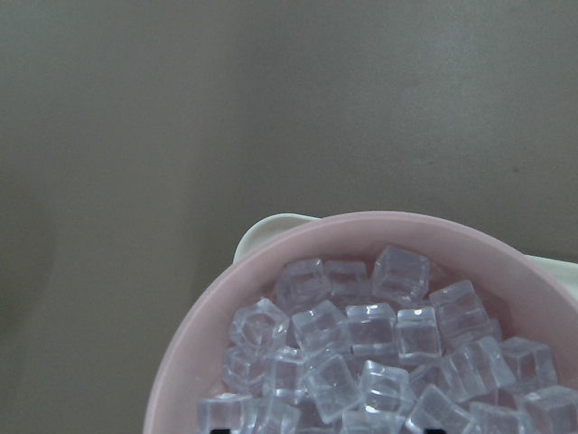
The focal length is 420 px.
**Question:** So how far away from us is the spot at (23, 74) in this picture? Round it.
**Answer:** 13 in

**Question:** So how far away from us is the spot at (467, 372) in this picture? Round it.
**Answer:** 8 in

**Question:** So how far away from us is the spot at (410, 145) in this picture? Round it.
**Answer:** 11 in

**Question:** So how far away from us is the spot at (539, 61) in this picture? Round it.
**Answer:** 11 in

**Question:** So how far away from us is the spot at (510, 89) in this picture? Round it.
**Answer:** 11 in

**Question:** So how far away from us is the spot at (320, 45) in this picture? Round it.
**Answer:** 12 in

